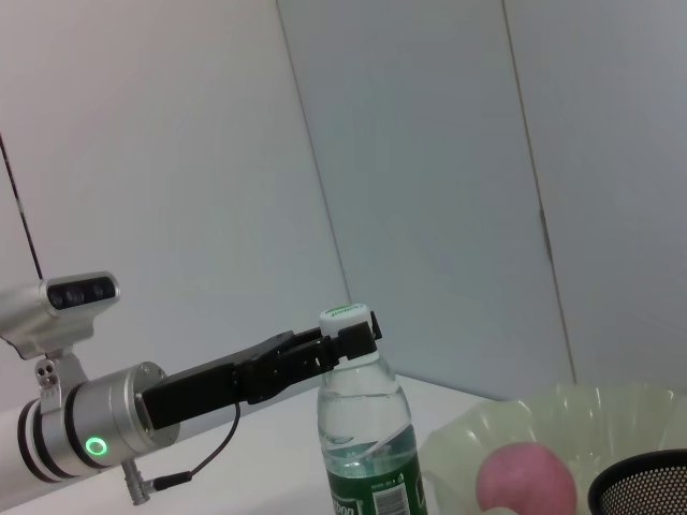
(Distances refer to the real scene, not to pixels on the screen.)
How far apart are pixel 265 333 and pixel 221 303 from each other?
0.247ft

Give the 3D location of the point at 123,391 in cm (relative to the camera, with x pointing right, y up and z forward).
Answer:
(-13.8, -8.0, 39.8)

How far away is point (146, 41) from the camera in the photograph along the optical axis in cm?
81.7

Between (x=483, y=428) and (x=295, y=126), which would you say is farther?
(x=295, y=126)

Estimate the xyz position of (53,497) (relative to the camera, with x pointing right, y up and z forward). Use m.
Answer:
(-0.331, -0.265, 0.730)

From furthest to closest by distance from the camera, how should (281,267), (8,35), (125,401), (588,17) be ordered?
(281,267)
(8,35)
(588,17)
(125,401)

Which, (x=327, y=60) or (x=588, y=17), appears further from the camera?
(x=327, y=60)

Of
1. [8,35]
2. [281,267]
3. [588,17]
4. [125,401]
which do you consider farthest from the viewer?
[281,267]

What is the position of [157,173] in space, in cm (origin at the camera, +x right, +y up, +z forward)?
(-24.4, 10.8, 82.2)

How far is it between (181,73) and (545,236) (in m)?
0.512

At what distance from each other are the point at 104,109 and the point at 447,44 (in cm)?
42.2

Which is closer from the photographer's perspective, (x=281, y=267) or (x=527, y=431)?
(x=527, y=431)

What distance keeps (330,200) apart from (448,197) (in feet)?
0.866

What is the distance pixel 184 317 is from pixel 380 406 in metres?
0.497

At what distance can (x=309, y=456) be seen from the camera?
2.229ft

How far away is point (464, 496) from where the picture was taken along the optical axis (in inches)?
17.87

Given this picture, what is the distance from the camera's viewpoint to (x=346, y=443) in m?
0.394

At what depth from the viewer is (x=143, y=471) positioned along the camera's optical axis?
74.6 cm

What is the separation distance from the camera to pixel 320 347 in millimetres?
395

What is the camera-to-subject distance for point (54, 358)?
417mm

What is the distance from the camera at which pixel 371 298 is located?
89.1 cm

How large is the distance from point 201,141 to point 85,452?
52.7 centimetres

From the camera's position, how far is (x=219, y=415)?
0.855 meters
